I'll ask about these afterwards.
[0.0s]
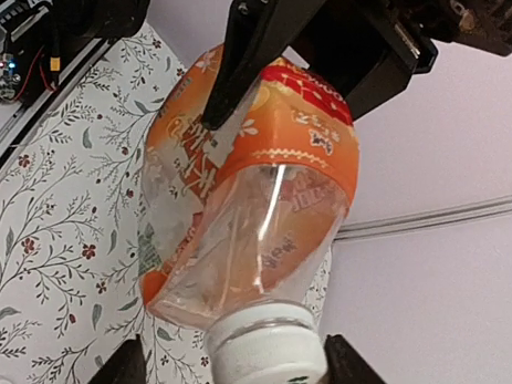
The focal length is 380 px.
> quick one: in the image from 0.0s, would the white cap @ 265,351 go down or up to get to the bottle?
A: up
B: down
A: up
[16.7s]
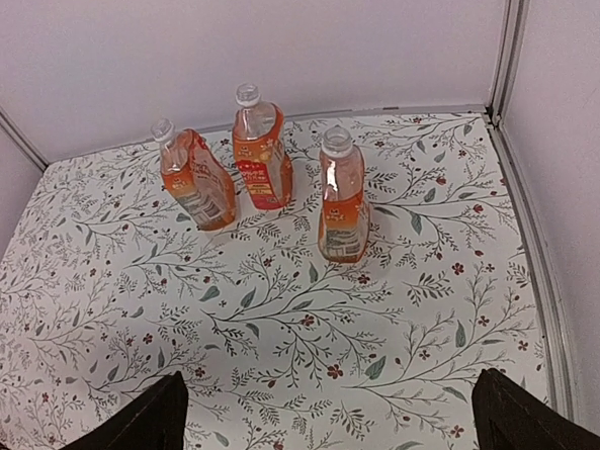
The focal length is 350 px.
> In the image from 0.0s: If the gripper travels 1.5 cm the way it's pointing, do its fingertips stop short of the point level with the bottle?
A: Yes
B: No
A: Yes
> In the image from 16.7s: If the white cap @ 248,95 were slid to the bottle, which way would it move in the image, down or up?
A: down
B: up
A: down
